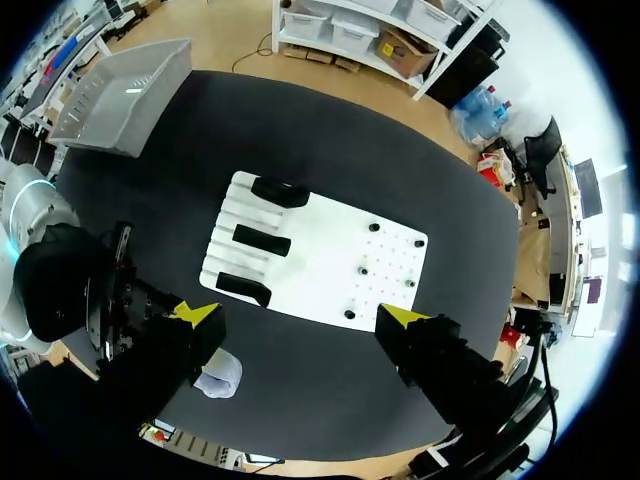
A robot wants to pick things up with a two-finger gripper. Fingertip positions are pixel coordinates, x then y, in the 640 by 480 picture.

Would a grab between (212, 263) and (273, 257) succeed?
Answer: No

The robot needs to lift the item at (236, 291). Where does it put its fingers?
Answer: [[240, 302], [251, 269]]

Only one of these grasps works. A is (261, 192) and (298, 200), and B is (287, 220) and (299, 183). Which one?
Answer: B

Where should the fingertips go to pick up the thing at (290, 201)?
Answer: [[273, 214], [285, 179]]

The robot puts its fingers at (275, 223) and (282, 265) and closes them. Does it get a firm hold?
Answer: Yes

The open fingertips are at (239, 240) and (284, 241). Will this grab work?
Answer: No

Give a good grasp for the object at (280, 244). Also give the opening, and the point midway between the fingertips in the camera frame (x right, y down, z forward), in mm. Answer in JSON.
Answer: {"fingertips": [[257, 257], [267, 224]], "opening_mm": 41, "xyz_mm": [-53, 9, 248]}

